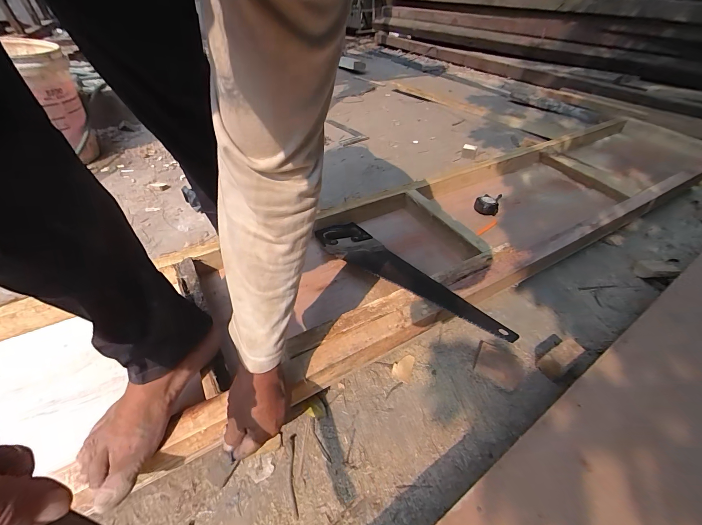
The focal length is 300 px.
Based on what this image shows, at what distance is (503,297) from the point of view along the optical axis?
2.323 feet

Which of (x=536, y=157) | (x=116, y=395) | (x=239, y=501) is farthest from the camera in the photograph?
(x=536, y=157)

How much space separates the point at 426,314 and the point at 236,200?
403mm

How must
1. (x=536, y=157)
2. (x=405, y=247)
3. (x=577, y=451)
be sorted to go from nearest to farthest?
(x=577, y=451), (x=405, y=247), (x=536, y=157)

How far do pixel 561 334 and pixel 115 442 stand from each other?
2.566 ft

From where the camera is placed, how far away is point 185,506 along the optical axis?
1.379 ft

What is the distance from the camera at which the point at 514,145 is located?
1.327 meters

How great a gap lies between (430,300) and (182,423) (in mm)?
430

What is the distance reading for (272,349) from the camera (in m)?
0.351

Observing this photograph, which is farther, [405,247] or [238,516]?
[405,247]

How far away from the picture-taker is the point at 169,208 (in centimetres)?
97.1

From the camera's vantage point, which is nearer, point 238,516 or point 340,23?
point 340,23

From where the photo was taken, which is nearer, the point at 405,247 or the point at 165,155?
the point at 405,247

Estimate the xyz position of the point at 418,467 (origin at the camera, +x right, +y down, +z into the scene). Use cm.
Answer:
(10.3, 31.4, 46.2)

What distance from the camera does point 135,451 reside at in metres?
0.356

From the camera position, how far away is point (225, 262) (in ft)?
1.043

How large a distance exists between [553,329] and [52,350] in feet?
3.228

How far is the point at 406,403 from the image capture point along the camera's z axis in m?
0.532

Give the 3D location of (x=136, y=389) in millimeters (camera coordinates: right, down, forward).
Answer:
(-277, 164, 391)

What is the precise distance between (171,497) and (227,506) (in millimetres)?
84

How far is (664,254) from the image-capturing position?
0.834 m

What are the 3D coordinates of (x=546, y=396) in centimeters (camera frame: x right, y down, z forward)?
(34.7, 23.7, 53.7)

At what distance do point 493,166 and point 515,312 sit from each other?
546mm
